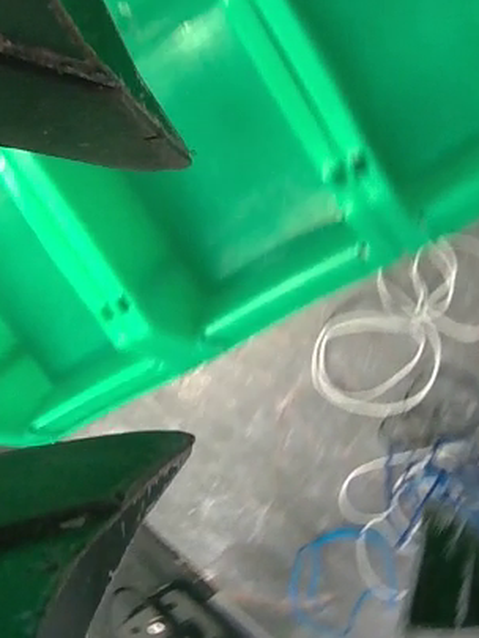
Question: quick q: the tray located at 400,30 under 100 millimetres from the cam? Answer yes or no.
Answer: no

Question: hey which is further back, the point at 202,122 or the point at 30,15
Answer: the point at 202,122

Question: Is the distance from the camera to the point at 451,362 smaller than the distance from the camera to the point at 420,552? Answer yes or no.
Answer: no

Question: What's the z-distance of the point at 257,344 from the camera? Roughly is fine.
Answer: roughly 365 millimetres

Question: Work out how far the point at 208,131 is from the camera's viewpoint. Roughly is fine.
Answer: roughly 324 millimetres

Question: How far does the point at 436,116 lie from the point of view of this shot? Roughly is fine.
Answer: roughly 300 millimetres

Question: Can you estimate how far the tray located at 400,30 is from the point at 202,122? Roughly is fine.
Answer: roughly 108 millimetres

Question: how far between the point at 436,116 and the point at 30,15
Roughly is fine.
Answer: roughly 270 millimetres

